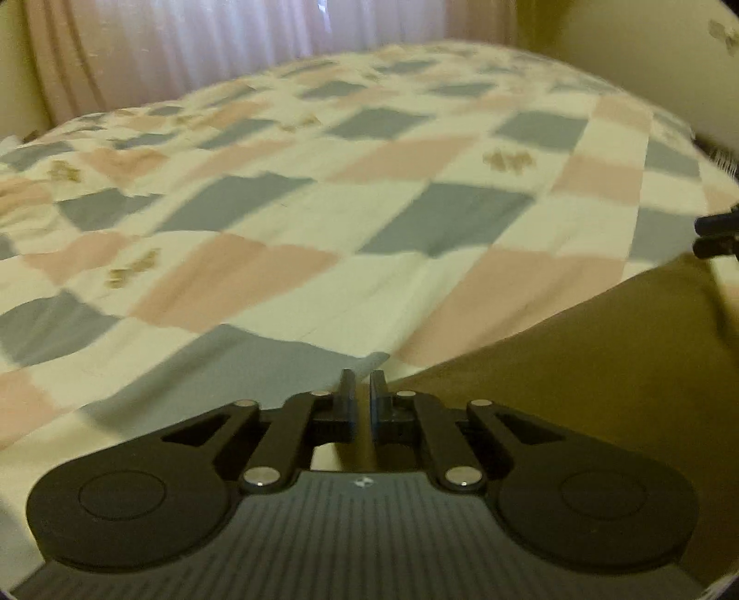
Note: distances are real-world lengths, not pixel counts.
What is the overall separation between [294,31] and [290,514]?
6.175 ft

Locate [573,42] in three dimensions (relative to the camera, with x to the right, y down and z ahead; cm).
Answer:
(117.7, -146.6, 127.8)

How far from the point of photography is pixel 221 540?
0.137 ft

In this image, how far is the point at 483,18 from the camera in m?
1.46

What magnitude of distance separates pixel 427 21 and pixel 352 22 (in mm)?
466

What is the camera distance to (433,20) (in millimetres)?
1486

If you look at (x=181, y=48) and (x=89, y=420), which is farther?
(x=181, y=48)

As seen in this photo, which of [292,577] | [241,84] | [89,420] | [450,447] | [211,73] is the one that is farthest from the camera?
[211,73]

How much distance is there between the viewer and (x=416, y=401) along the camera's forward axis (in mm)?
99

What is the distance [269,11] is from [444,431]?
1856 mm

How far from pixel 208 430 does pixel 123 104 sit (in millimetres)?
1829

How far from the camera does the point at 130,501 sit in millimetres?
44

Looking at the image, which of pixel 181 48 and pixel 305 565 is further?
pixel 181 48

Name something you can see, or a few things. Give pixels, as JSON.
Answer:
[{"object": "checked quilt", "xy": [323, 194]}, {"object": "olive-brown garment", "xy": [577, 369]}]

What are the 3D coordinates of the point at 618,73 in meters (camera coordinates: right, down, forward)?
(1.329, -1.194, 1.142)

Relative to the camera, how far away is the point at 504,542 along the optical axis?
1.64 inches

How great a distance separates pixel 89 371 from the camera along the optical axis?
0.20 meters

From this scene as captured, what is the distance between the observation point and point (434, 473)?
0.06 metres
